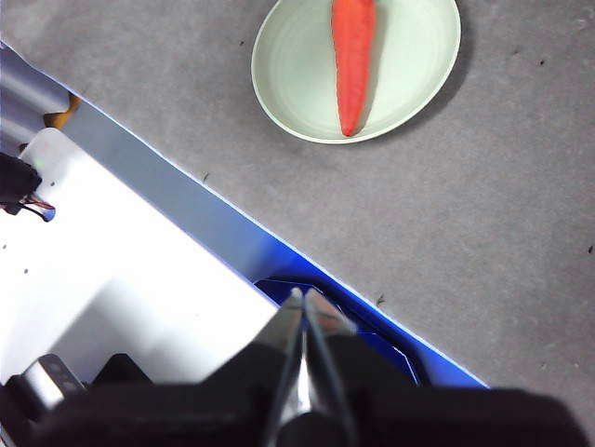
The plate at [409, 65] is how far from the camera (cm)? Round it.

~39cm.

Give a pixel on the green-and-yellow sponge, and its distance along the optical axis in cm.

I don't see the green-and-yellow sponge anywhere in the frame.

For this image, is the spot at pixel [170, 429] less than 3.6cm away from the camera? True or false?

False.

